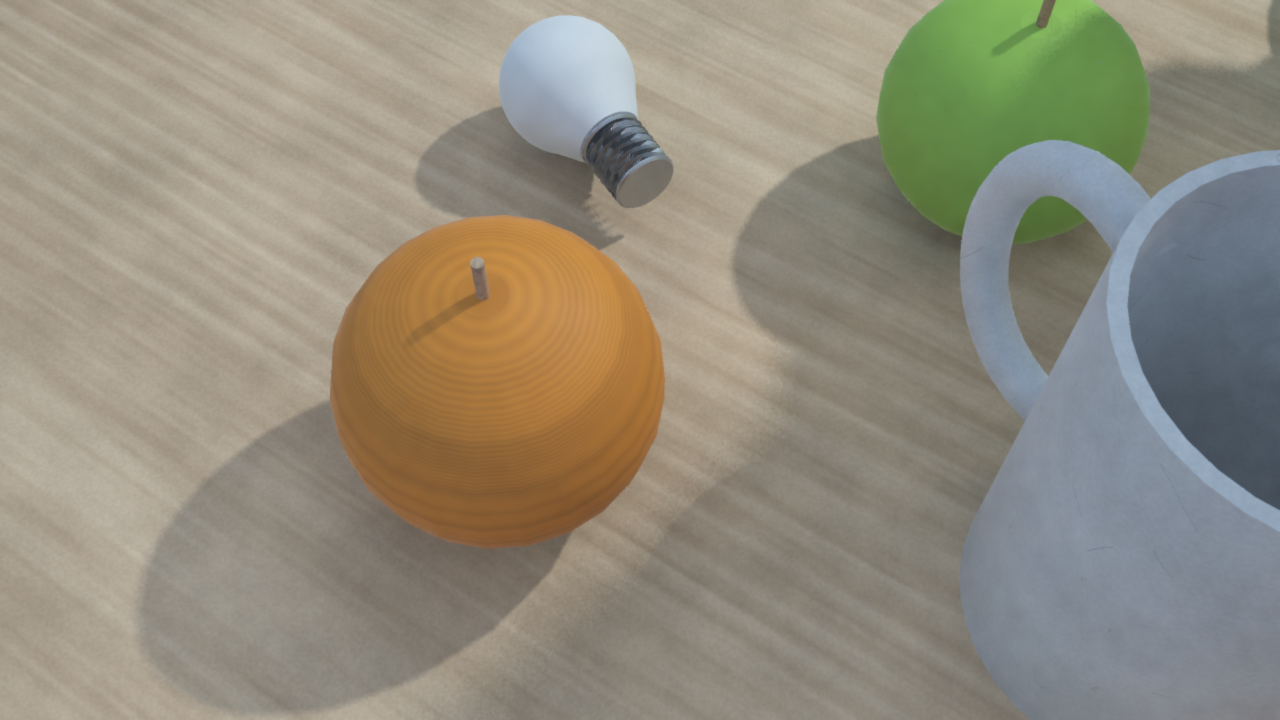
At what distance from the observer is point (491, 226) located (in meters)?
0.25

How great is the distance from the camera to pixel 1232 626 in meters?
0.19

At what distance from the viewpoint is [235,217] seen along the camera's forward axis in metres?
0.33

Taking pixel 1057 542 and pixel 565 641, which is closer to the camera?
pixel 1057 542

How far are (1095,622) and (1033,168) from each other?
0.08 m

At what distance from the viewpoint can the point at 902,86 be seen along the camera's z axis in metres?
0.29

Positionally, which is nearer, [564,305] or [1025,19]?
[564,305]

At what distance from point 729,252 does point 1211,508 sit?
0.16 m

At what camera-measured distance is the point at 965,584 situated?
27.0 cm

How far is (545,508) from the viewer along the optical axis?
244 millimetres

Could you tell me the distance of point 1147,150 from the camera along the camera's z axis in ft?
1.11

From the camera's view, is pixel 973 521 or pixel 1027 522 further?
pixel 973 521

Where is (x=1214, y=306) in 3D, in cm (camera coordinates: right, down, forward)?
(10.6, -1.0, 23.6)

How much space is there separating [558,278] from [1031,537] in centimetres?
9.8

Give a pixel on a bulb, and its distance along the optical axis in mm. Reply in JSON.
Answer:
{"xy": [583, 105], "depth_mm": 310}

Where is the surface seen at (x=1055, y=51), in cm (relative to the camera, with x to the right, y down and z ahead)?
(9.0, -6.7, 27.9)

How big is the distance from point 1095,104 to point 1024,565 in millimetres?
107

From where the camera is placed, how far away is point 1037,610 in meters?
0.23
